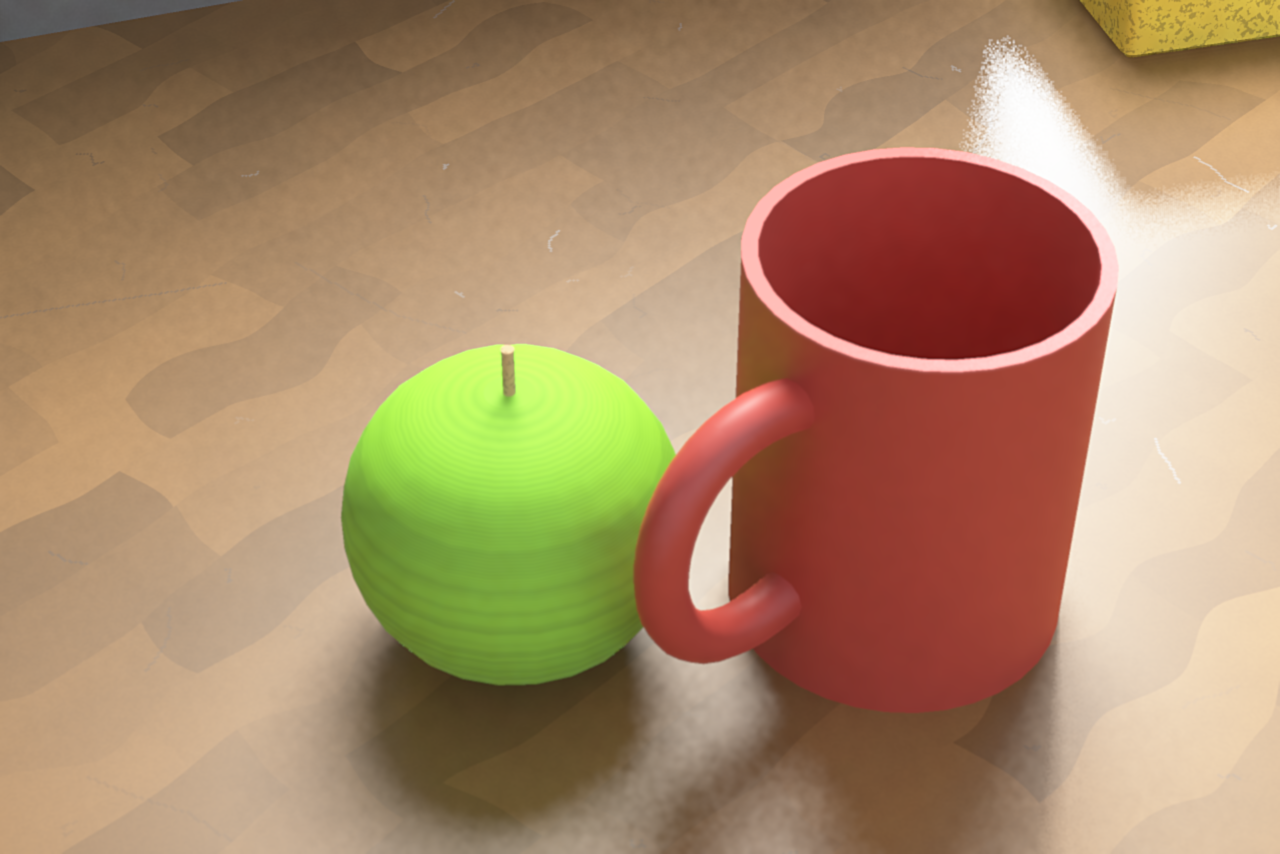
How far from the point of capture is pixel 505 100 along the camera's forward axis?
0.601 metres

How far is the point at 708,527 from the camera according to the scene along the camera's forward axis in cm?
47.6

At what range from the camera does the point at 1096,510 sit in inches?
18.90

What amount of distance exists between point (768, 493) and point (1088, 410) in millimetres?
60

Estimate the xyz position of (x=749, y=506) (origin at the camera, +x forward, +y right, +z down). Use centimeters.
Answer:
(42.9, 2.1, 1.5)

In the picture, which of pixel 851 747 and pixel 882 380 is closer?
pixel 882 380

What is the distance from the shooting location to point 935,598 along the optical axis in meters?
0.416

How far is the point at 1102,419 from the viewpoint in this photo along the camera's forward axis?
19.79 inches

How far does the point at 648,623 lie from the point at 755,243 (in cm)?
7.1

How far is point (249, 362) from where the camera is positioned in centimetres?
51.7

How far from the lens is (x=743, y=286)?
405 mm

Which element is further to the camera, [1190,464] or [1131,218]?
[1131,218]

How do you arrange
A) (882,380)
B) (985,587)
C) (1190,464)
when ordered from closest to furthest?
1. (882,380)
2. (985,587)
3. (1190,464)

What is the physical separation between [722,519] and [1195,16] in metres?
0.231

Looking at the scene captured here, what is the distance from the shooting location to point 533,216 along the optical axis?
56.1cm

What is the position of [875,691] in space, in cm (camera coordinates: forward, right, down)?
(43.3, 4.5, 5.1)

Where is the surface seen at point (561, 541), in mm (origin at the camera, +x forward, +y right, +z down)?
(403, -14, 20)

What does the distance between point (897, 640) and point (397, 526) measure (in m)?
0.096

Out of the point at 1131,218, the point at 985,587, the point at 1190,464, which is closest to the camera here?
the point at 985,587

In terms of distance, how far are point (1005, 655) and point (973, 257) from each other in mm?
78

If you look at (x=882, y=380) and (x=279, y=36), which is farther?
(x=279, y=36)

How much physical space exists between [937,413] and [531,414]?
2.94 inches

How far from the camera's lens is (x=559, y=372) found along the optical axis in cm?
42.1
